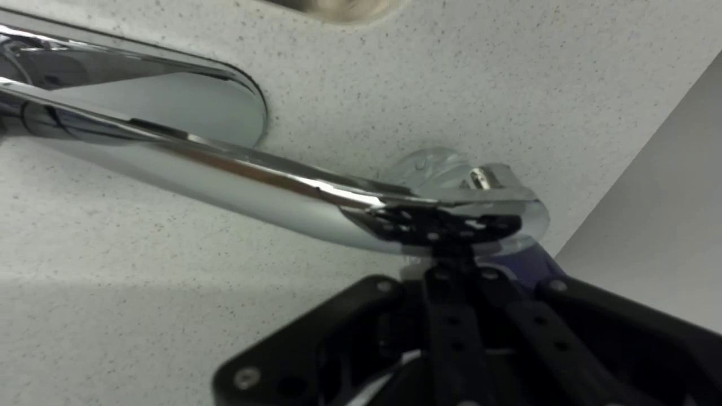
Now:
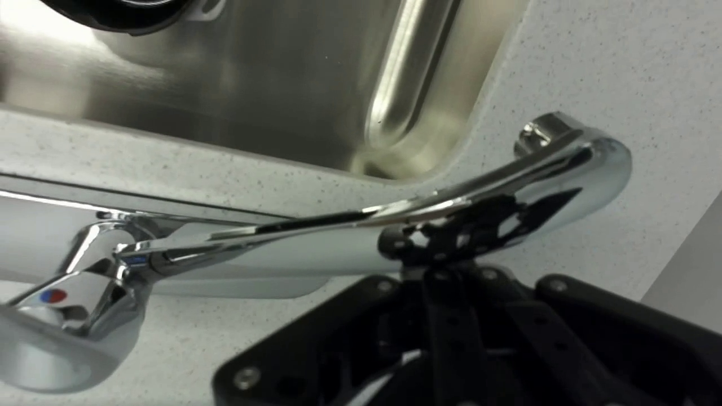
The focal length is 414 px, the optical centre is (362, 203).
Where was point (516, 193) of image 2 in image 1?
moved
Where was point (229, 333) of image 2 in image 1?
[146, 206]
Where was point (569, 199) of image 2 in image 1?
moved
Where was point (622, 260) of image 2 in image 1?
[592, 144]
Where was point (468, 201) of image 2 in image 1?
moved
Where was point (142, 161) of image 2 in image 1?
out of view
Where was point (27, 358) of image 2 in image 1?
out of view
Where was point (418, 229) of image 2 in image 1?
moved
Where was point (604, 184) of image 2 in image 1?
moved
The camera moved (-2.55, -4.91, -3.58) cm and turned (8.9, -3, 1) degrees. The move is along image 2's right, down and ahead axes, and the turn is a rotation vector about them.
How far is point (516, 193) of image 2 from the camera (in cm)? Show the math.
Match in image 1: it moved, so can't triangulate
Estimated depth ≈ 11.7 cm
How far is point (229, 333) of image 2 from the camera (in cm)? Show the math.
Match in image 1: (146, 206)
Lens distortion: small
Corrected for the turn = (146, 206) rotated by (-8.9, 3, -1) degrees = (171, 274)
Parallax in y = 274 - 333 = -59 px
Pixels from centre = 274 - 203 = 71 px
Depth = (focal length * move down - pixels from centre * move ahead) / parallax = (414 * (-4.91) - 71 * (-3.58)) / (-59) = (-2032.74 - (-254.18)) / (-59) = -1778.56 / (-59) = 30.1 cm
